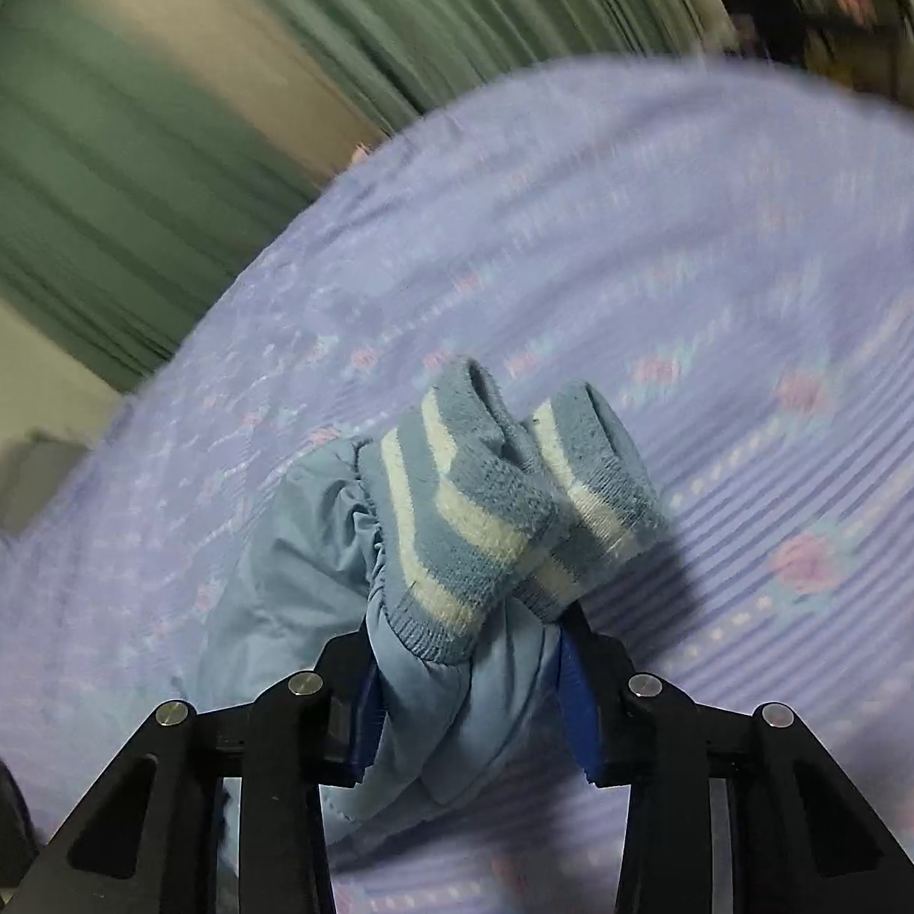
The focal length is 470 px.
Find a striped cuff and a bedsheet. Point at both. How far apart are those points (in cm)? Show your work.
Striped cuff: at (469, 507), depth: about 8.0 cm
Bedsheet: at (806, 295), depth: about 14.5 cm
Difference across the image: about 16.0 cm
Depth difference = 14.5 - 8.0 = 6.5 cm
Total distance = sqrt(difference across the image^2 + depth difference^2) = sqrt(16.0^2 + 6.5^2) = 17.3 cm
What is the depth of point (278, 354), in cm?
38.4
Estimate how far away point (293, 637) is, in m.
0.120
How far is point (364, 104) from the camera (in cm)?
123.0
